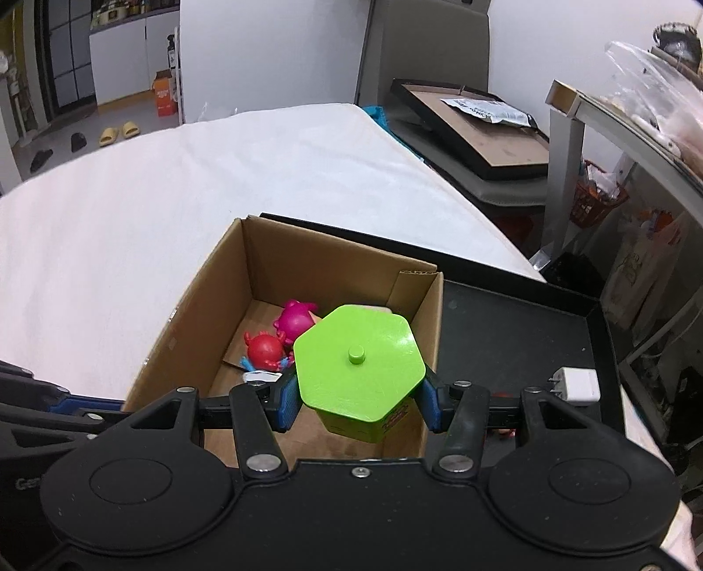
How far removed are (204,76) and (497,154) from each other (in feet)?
4.260

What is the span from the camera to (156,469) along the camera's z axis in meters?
0.047

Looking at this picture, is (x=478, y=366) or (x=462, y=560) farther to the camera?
(x=478, y=366)

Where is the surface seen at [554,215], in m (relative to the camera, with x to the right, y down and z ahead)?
(0.359, -0.138, 0.522)

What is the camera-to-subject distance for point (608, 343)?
11.12 inches

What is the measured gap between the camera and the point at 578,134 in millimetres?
337

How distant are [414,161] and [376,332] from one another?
452 mm

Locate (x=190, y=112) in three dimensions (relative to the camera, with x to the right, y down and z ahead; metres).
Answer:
(-0.790, -0.826, 1.216)

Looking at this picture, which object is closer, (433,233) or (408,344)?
(408,344)

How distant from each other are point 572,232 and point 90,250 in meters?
0.865

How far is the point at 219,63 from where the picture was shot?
43.62 inches

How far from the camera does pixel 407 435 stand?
17.1 centimetres

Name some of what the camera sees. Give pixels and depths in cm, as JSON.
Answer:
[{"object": "black tray", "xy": [518, 333], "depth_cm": 31.1}, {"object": "box", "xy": [206, 307], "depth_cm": 20.0}, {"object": "green hexagonal container", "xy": [357, 355], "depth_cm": 11.6}, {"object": "white charger", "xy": [575, 384], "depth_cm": 25.7}, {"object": "framed board", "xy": [474, 123], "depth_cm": 68.2}]

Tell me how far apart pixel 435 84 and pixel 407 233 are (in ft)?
1.911

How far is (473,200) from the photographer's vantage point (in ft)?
1.742

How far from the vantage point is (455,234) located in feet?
1.310

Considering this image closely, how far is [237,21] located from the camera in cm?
99.3

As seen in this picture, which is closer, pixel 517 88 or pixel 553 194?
pixel 553 194
